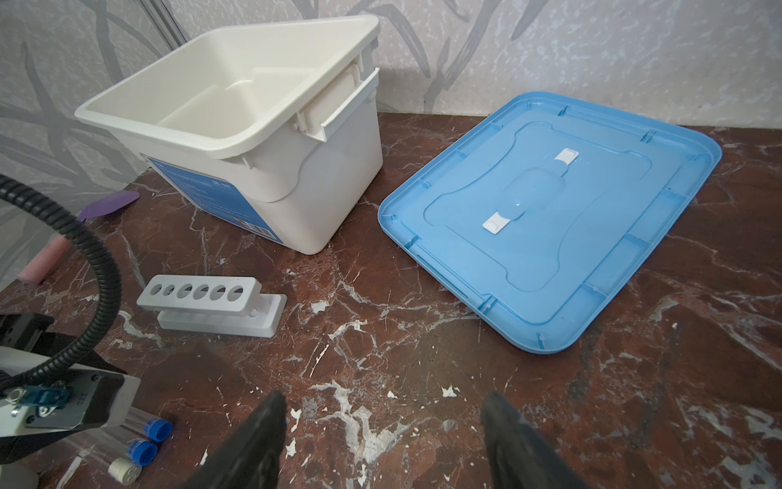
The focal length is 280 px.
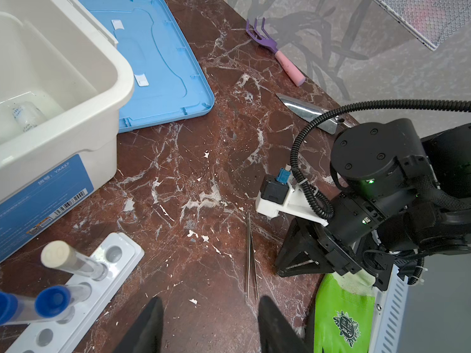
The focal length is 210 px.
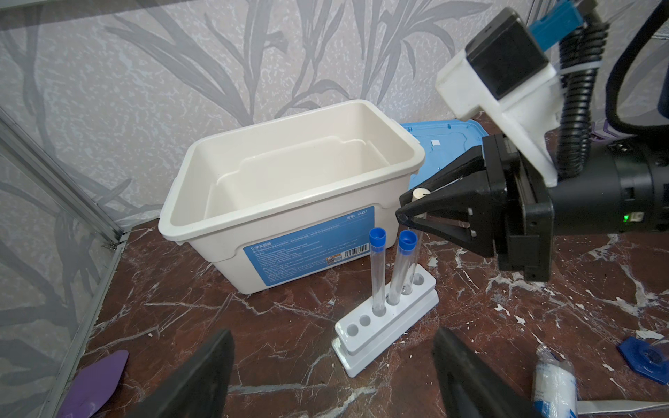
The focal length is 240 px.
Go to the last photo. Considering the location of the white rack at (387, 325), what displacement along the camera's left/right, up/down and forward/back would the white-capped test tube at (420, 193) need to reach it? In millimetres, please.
Left: 12 mm, then down: 143 mm, then forward: 72 mm
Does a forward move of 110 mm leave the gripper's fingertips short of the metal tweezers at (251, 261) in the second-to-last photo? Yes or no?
Yes
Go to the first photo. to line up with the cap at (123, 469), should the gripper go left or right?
Left
